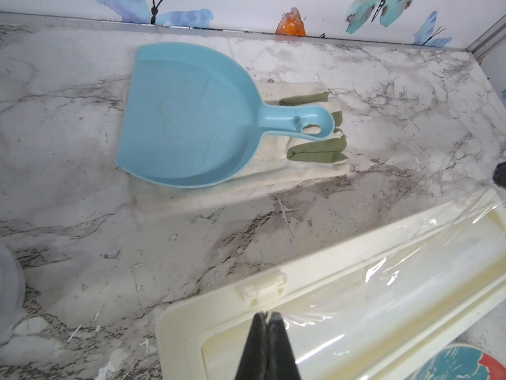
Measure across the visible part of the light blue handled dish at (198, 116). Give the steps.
Actual size ≈ 12.4 cm
Edges: (216, 183), (240, 66)
Apparent size = √((240 - 216)² + (183 - 66)²) = 119 px
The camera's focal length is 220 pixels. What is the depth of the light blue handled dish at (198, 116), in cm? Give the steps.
Depth = focal length × actual size / apparent size = 220 × 12.4 / 119 = 22.9 cm
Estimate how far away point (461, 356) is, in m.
0.228
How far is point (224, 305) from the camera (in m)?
0.121
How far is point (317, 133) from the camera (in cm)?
23.0
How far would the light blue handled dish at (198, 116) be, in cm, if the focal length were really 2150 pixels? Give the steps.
Depth = focal length × actual size / apparent size = 2150 × 12.4 / 119 = 224.0 cm
